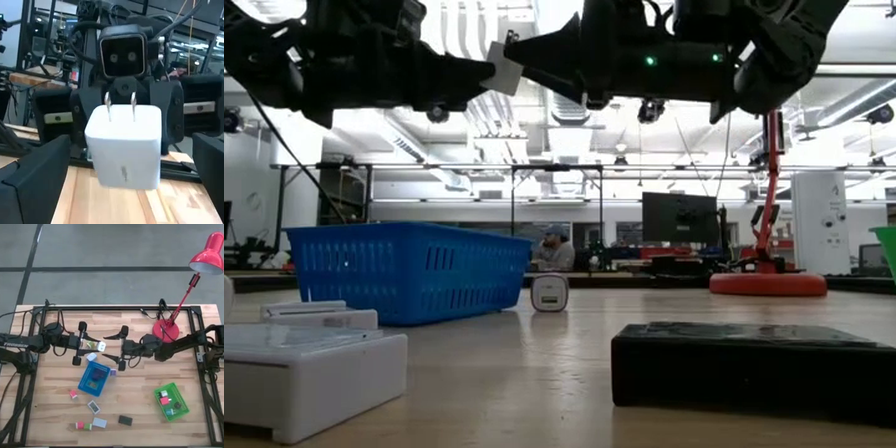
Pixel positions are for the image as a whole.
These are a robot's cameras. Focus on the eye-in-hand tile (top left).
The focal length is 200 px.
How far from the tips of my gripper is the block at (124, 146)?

About 1.1 centimeters straight-line.

